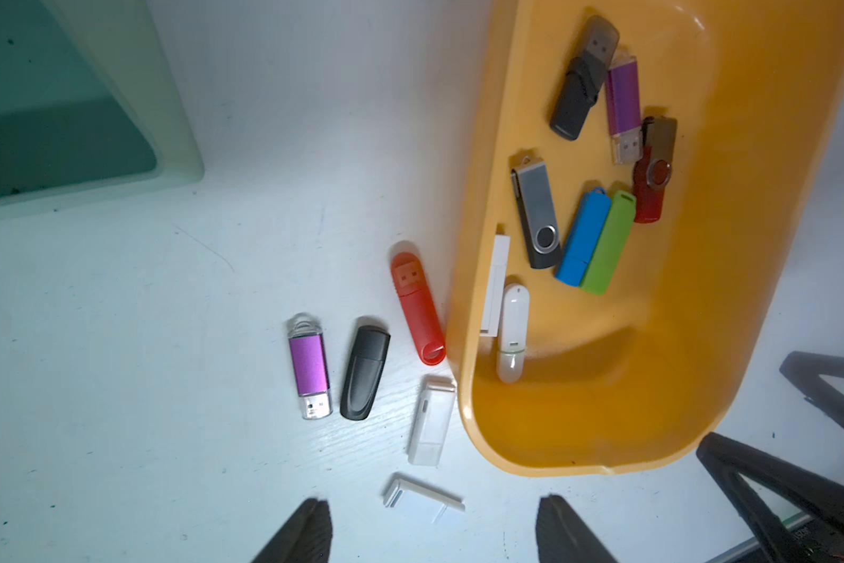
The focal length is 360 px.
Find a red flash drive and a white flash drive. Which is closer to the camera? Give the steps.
Red flash drive: pixel (418, 303), depth ≈ 19.7 cm
White flash drive: pixel (431, 421), depth ≈ 22.0 cm
Comparison: 19.7 < 22.0
Closer to the camera: red flash drive
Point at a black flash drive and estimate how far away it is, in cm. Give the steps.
Pixel: (365, 372)
Endpoints: (352, 419), (375, 326)
Size in the image = √((375 - 352)² + (419 - 326)²) = 96 px
Actual size ≈ 5.4 cm
Depth = focal length · actual size / size in the image = 360 · 5.4 / 96 = 20.3 cm
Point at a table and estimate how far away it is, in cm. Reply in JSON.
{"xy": [154, 328], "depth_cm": 17.4}
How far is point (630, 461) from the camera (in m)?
0.200
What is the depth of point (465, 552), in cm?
26.7
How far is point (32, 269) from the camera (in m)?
0.155
